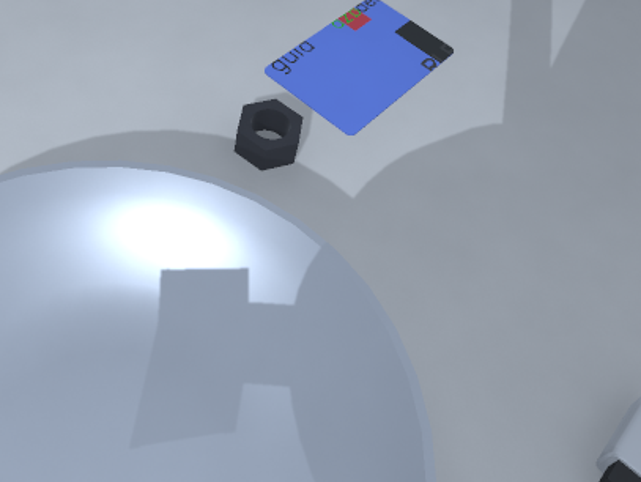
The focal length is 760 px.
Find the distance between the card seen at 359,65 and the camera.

35.8 centimetres

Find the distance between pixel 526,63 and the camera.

38.1 centimetres

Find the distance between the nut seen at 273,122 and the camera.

32.1 centimetres

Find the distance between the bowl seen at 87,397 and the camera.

24.5 centimetres

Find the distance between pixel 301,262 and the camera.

25.7 centimetres

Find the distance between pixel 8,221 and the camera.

24.9 centimetres

